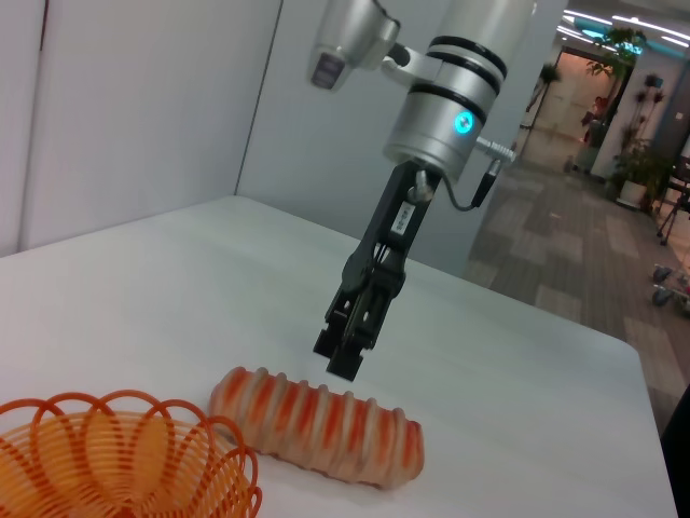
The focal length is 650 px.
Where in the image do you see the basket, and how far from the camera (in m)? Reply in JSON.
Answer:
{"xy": [119, 469], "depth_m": 0.346}

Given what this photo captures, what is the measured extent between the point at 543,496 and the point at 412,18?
2.043ft

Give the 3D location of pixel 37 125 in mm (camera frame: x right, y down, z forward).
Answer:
(-251, -114, 553)

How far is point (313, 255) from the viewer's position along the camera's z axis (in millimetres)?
788

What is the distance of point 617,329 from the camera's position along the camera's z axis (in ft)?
9.353

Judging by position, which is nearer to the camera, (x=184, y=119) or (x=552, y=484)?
(x=552, y=484)

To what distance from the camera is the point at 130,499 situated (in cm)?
33.5

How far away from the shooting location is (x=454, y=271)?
0.974m

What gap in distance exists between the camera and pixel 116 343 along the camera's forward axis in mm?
489

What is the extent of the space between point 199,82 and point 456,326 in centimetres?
39.8

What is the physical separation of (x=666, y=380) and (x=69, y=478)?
2549 millimetres

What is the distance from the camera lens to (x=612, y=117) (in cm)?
534.8

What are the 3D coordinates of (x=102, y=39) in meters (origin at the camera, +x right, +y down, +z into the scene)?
(-0.209, -0.198, 0.590)

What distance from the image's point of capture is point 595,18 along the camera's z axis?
16.005 feet

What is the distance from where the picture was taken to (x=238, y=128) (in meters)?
0.877

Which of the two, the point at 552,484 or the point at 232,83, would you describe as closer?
the point at 552,484

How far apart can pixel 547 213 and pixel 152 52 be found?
439.1 centimetres
